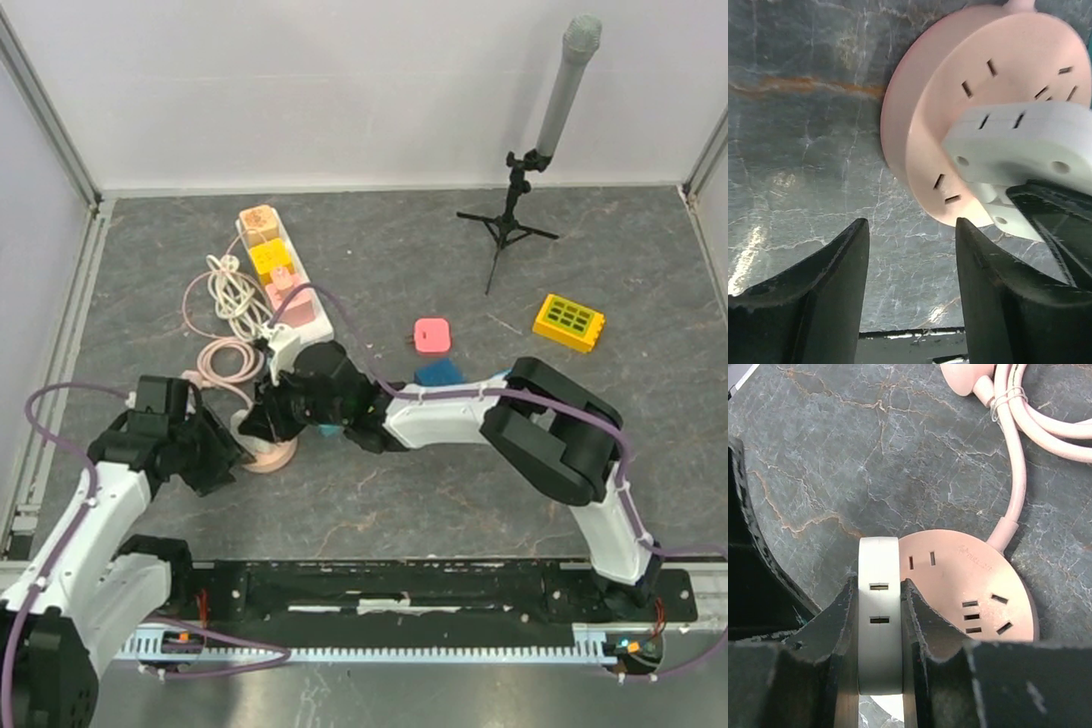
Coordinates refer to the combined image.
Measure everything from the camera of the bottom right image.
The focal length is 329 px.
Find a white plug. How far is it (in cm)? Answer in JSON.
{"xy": [878, 562], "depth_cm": 12.9}
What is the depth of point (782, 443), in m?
0.30
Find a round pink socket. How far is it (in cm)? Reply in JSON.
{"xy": [967, 580], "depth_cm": 16.5}
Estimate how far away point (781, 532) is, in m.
0.28
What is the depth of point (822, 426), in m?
0.28
